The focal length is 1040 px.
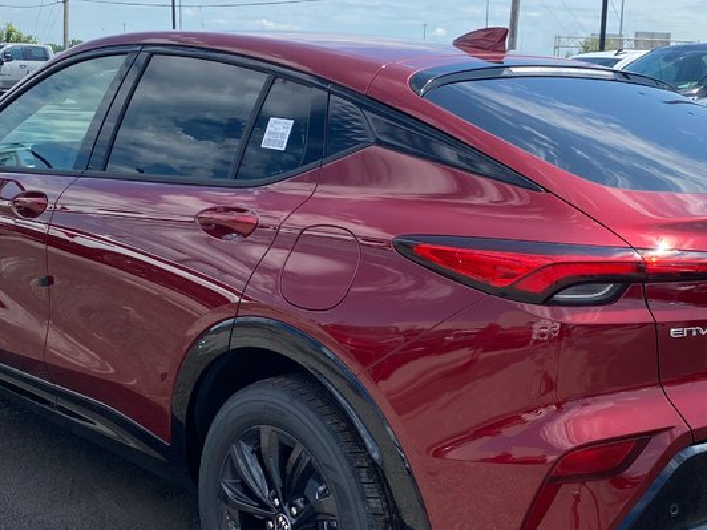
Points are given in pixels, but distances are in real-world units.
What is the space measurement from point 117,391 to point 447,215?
142 cm

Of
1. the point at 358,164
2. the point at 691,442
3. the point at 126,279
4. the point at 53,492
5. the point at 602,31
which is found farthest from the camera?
the point at 602,31

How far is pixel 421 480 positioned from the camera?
2.36 metres

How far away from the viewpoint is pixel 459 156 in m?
2.53

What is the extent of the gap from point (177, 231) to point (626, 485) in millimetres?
1497

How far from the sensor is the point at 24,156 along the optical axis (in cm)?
394

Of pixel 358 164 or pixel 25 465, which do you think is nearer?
pixel 358 164

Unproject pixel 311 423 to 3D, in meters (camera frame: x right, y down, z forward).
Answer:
(-0.10, 0.39, 2.57)

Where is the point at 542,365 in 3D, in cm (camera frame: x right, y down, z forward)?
(40, 21, 217)

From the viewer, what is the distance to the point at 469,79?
2.89m

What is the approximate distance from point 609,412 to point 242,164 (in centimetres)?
132

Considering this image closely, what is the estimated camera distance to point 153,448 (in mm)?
3220

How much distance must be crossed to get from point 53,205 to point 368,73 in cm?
132

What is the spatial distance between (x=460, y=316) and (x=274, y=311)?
581 millimetres

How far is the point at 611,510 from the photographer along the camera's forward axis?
216 centimetres

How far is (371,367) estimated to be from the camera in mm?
2422

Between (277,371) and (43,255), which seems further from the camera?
(43,255)

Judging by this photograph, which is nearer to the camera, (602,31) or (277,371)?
(277,371)

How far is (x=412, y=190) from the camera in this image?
2530 millimetres

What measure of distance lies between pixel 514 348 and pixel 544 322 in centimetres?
8

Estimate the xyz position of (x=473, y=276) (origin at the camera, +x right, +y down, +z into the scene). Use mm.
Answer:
(265, 26, 2285)

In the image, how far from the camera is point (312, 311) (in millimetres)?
2566

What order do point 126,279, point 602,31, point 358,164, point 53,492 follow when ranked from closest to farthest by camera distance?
1. point 358,164
2. point 126,279
3. point 53,492
4. point 602,31
